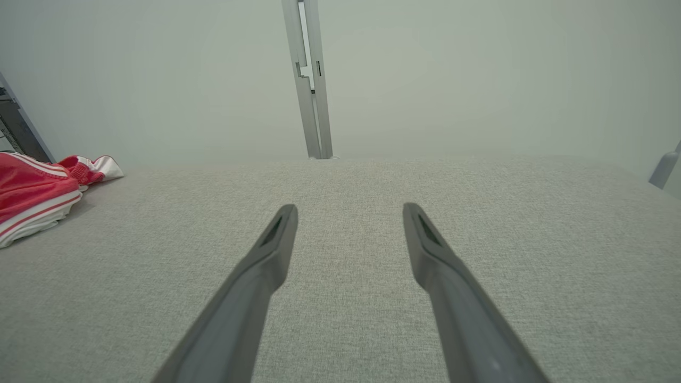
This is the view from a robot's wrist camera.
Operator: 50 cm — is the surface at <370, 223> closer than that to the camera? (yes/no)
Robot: yes
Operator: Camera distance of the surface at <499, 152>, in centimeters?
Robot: 71.0 cm
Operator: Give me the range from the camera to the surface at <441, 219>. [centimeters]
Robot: 29.1 cm
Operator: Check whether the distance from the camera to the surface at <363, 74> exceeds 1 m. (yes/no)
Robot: no
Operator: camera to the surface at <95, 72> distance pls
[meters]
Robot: 0.748 m
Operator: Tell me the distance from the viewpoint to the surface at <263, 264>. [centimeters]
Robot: 7.9 cm
